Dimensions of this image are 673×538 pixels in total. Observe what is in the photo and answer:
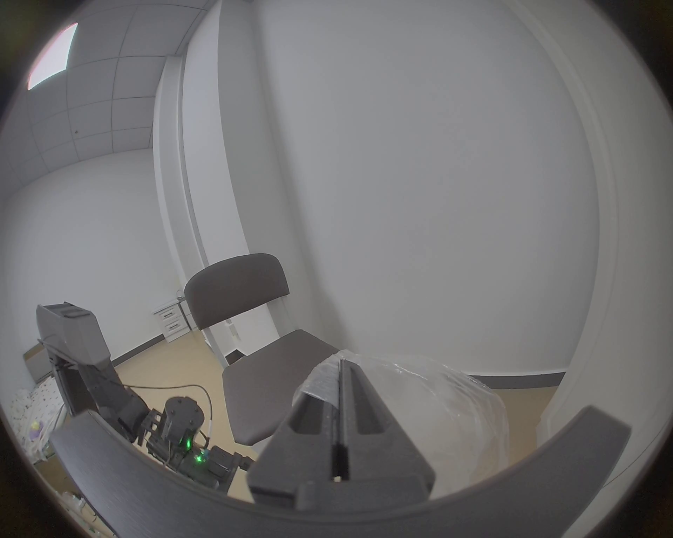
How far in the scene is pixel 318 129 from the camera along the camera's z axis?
64.3 centimetres

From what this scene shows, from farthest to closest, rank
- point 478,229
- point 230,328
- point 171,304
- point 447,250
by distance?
1. point 171,304
2. point 230,328
3. point 447,250
4. point 478,229

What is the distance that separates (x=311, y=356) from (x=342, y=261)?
42.1 cm

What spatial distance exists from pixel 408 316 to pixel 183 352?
2.418m

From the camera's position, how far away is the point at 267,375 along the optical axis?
0.497 m

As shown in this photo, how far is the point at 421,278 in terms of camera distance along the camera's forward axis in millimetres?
630

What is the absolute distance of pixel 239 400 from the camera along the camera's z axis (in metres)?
0.395

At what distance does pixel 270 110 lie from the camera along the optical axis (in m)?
0.728

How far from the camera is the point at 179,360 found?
1.457 metres

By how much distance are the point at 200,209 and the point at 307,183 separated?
0.682m

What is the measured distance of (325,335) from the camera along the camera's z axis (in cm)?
103.8

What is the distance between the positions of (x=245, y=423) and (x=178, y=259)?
47.38 inches

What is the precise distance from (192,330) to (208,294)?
254.7cm

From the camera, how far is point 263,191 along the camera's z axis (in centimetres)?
75.2

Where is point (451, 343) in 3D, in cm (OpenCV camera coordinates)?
(48.0, 29.8, 63.0)

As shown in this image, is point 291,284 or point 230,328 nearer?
point 291,284

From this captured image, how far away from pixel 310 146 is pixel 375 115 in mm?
309

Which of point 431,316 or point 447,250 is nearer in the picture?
point 447,250

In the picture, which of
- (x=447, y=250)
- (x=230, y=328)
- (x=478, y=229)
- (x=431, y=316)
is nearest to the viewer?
(x=478, y=229)

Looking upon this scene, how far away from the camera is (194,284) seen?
533mm

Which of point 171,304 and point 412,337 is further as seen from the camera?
point 171,304

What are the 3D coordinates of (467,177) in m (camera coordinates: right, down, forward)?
(0.406, -0.283, 0.437)

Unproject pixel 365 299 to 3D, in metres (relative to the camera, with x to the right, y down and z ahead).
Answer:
(0.137, 0.130, 0.800)
